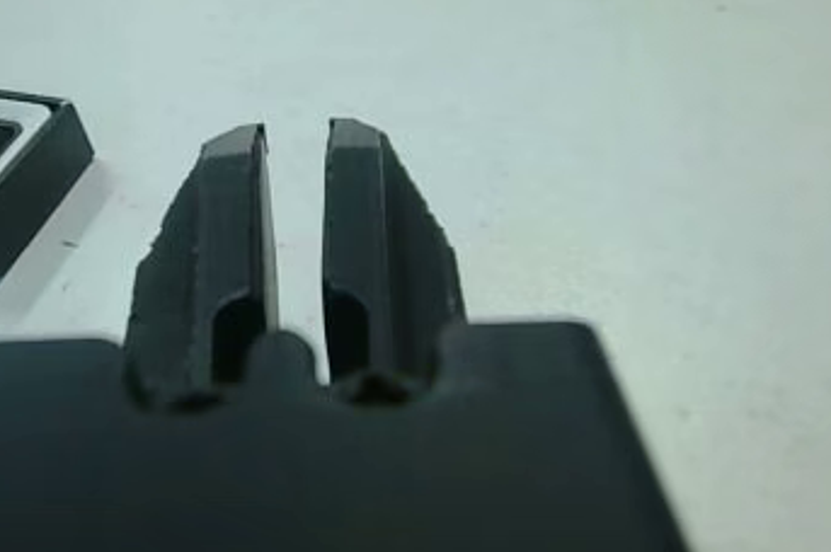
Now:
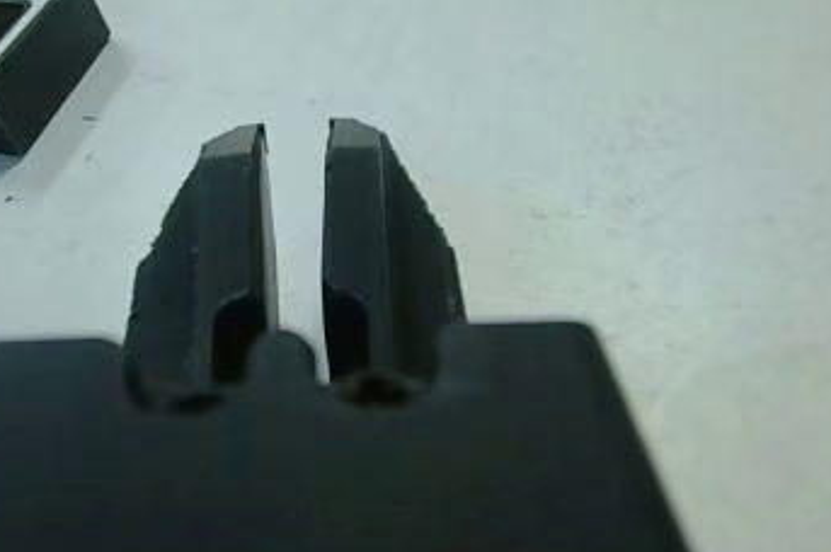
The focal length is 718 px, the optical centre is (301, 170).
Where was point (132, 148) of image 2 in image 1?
[107, 281]
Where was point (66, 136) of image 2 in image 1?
[45, 261]
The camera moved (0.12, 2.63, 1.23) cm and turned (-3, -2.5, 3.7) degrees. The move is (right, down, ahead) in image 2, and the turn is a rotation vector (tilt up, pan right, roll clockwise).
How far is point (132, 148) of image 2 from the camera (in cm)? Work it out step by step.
In image 1: (107, 281)
Lens distortion: small
Corrected for the turn = (107, 281) rotated by (3, 2.5, -3.7) degrees = (148, 253)
Disparity in y = 253 − 148 = 105 px
Pixels from centre = 253 − 170 = 83 px
Depth = (focal length × move down − pixels from centre × move ahead) ÷ disparity = (718 × 2.63 − 83 × 1.23) ÷ 105 = (1888.34 − 102.09) ÷ 105 = 1786.25 ÷ 105 = 17.0 cm
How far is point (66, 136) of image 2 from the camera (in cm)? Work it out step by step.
In image 1: (45, 261)
Lens distortion: small
Corrected for the turn = (45, 261) rotated by (3, 2.5, -3.7) degrees = (86, 237)
Disparity in y = 237 − 136 = 101 px
Pixels from centre = 237 − 170 = 67 px
Depth = (focal length × move down − pixels from centre × move ahead) ÷ disparity = (718 × 2.63 − 67 × 1.23) ÷ 101 = (1888.34 − 82.41) ÷ 101 = 1805.93 ÷ 101 = 17.9 cm
